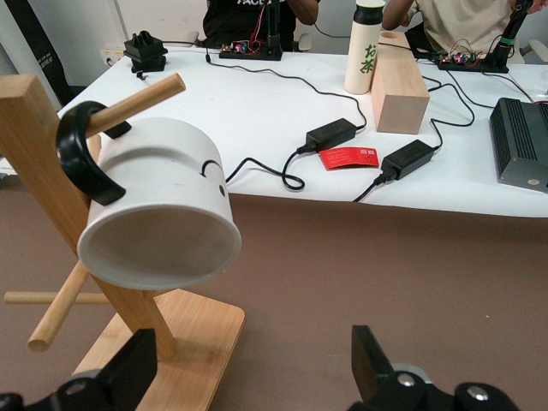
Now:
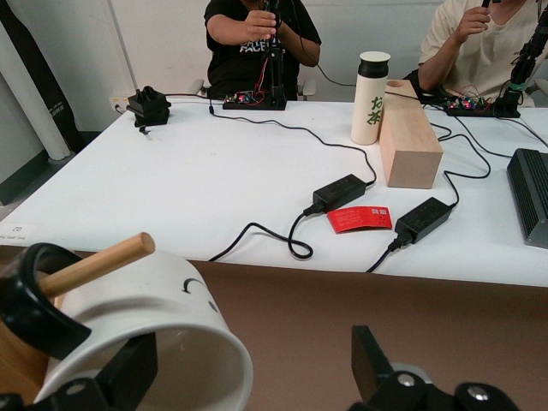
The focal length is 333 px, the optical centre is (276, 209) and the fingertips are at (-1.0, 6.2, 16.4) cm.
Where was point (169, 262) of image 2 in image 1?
[192, 138]
